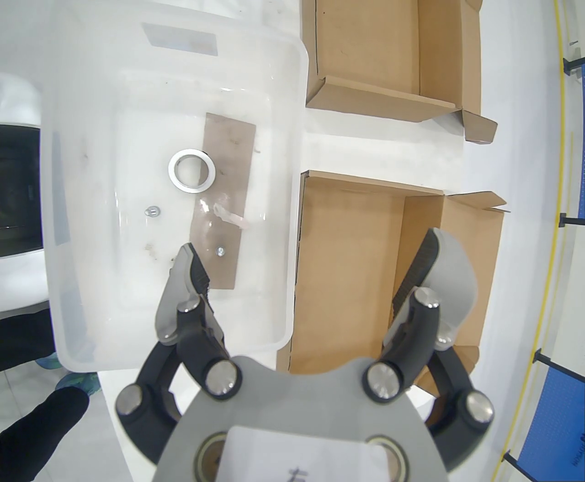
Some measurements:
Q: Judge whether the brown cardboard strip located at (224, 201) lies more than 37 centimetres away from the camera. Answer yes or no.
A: No
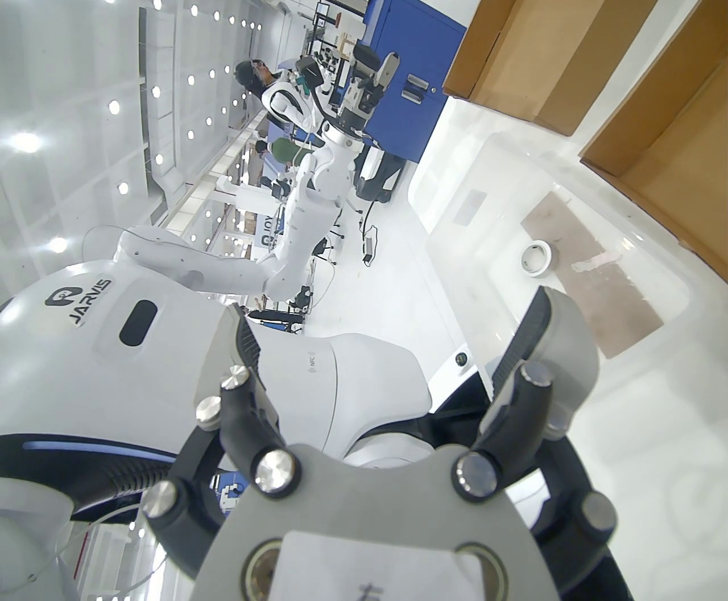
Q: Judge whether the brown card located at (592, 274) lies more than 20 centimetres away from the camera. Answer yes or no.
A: Yes
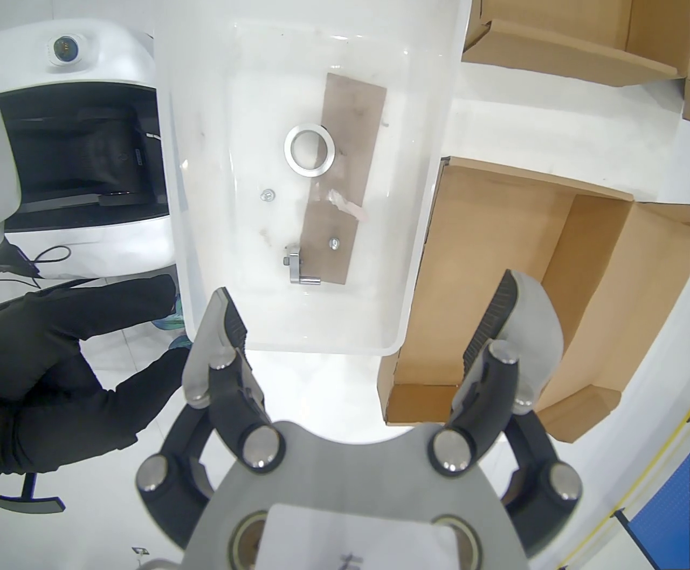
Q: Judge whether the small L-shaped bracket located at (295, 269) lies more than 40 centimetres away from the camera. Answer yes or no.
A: No
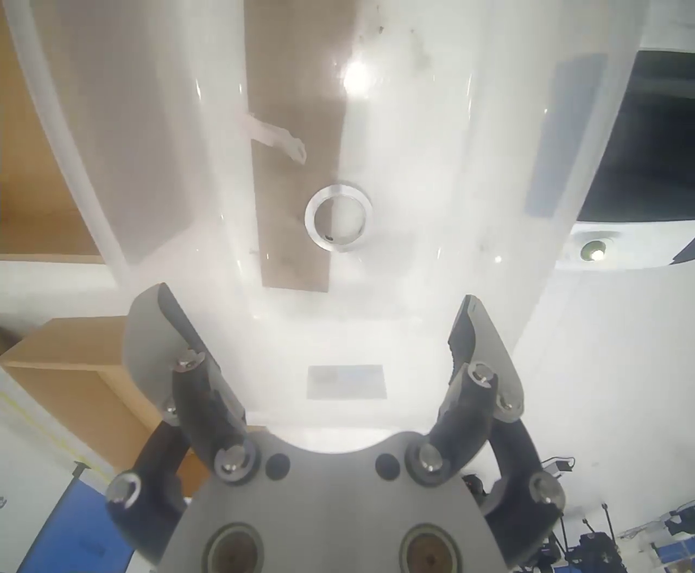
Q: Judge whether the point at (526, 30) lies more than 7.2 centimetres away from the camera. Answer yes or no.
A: Yes
